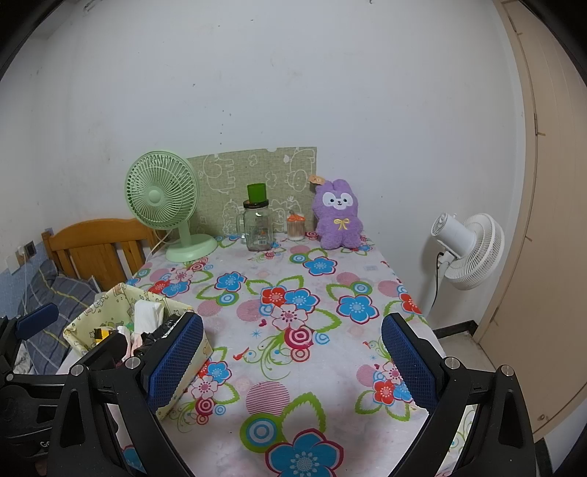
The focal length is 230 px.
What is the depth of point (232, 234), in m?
0.772
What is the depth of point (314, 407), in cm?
23.6
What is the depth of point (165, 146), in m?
0.623
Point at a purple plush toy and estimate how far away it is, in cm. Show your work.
Pixel: (335, 206)
Edges: (317, 217), (357, 212)
Size in pixels = √((357 − 317)² + (217 − 212)²) = 40 px
True size ≈ 12.0 cm
Depth = focal length × true size / size in pixels = 230 × 12.0 / 40 = 69.0 cm
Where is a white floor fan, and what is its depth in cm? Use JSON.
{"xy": [473, 244], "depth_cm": 57.5}
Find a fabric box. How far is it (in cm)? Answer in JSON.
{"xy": [113, 310], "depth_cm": 30.3}
